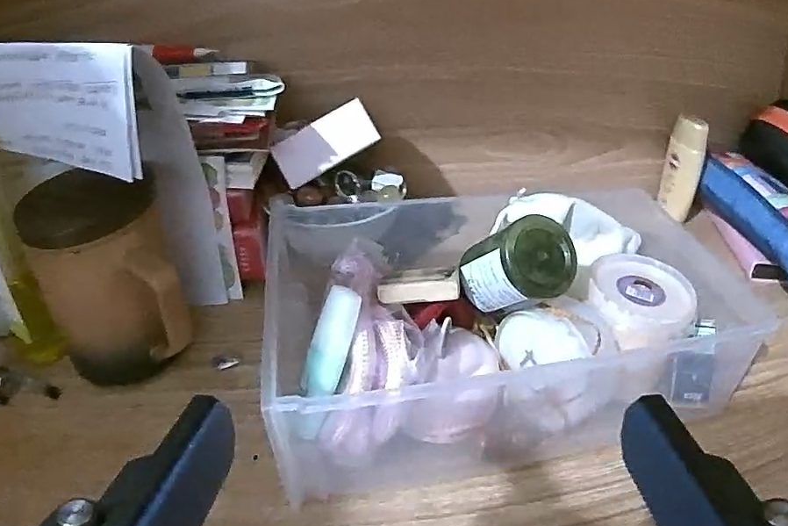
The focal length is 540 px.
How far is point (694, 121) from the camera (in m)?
0.423
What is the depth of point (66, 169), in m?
0.279
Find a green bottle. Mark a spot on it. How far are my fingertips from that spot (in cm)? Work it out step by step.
Where the fingertips would meet: at (427, 397), depth ≈ 13.1 cm
Green bottle: at (527, 261), depth ≈ 24.2 cm
Forward = object depth - fingertip depth = 24.2 - 13.1 = 11.1 cm
Right of the fingertips ≈ 4.5 cm
Down from the fingertips ≈ -3.3 cm
Straight-line distance = √(forward² + right² + down²) = √(11.1² + 4.5² + (-3.3)²) = 12.4 cm
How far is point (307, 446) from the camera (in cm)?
20.4
